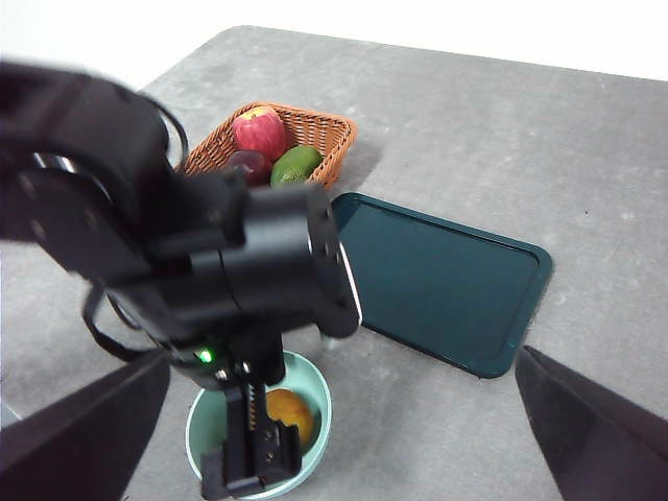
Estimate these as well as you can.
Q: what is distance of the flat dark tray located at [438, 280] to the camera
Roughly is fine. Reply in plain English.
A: As far as I can tell, the flat dark tray located at [438, 280] is 50 cm from the camera.
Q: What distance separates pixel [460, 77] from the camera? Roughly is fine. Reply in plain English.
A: The scene depth at pixel [460, 77] is 75 cm.
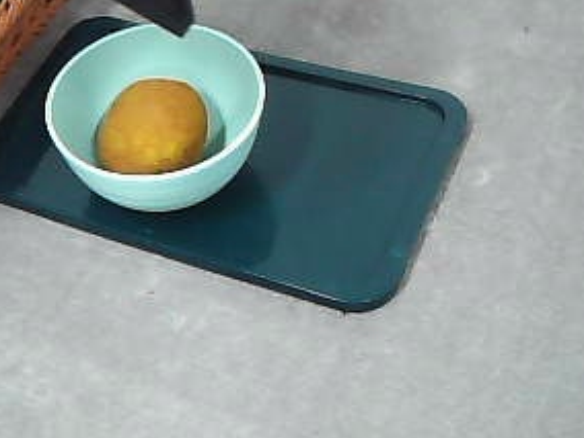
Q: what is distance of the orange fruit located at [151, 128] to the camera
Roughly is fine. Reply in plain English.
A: As far as I can tell, the orange fruit located at [151, 128] is 50 cm from the camera.
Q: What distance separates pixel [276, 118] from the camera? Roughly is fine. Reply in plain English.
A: The scene depth at pixel [276, 118] is 57 cm.
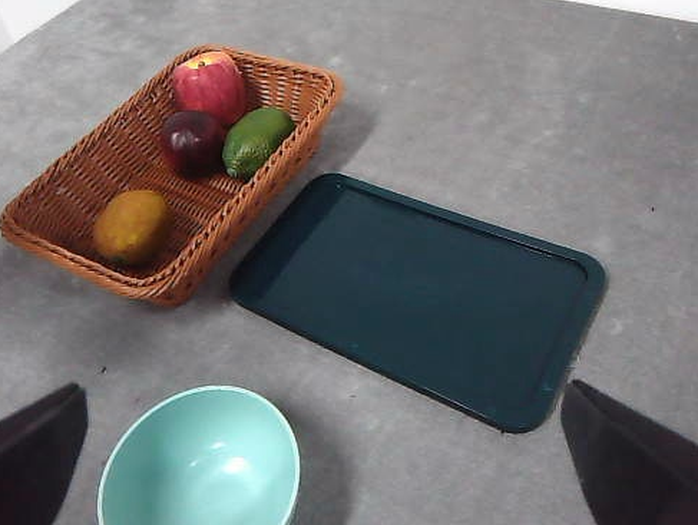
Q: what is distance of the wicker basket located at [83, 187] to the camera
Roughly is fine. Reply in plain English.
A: As far as I can tell, the wicker basket located at [83, 187] is 59 cm from the camera.
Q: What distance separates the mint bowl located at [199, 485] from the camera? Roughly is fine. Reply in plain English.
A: The scene depth at the mint bowl located at [199, 485] is 43 cm.
